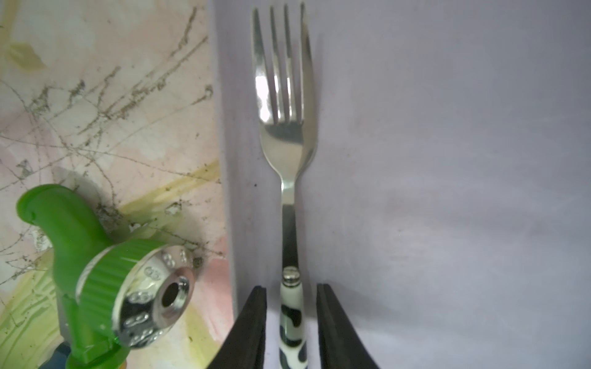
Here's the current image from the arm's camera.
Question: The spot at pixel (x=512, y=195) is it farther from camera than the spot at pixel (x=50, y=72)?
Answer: No

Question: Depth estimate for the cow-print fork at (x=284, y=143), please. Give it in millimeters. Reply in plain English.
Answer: Along the camera's viewing axis, the cow-print fork at (x=284, y=143) is 85 millimetres out.

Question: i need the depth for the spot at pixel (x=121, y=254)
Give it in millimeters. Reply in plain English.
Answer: The distance from the camera to the spot at pixel (x=121, y=254) is 87 millimetres.

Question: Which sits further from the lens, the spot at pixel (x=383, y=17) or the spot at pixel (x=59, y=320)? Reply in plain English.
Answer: In this photo, of the spot at pixel (x=59, y=320) and the spot at pixel (x=383, y=17), the more distant one is the spot at pixel (x=59, y=320).

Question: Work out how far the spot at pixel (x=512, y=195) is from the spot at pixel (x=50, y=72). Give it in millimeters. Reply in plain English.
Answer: The direct distance between the spot at pixel (x=512, y=195) and the spot at pixel (x=50, y=72) works out to 211 millimetres.

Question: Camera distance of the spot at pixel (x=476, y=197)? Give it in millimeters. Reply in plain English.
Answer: The range from the camera to the spot at pixel (x=476, y=197) is 81 millimetres.

